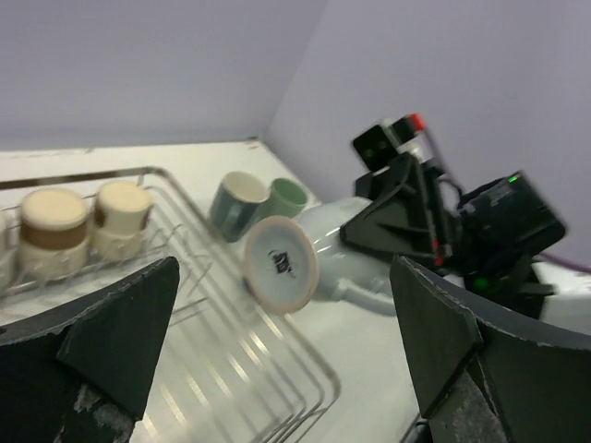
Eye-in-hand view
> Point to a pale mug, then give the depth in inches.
(282, 263), 9 in
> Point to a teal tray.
No teal tray in view, so I can't say.
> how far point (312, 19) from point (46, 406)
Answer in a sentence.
The estimated distance from point (46, 406) to point (312, 19) is 37 in.
